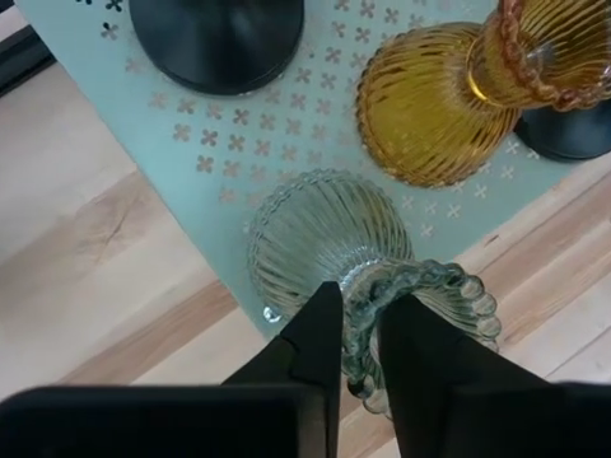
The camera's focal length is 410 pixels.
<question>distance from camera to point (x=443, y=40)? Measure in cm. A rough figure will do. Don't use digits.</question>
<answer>fourteen centimetres</answer>
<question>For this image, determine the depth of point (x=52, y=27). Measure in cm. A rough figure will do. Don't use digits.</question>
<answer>seventeen centimetres</answer>
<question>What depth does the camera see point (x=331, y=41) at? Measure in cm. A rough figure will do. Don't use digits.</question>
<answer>eighteen centimetres</answer>
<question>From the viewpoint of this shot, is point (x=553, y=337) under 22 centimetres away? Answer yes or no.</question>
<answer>no</answer>
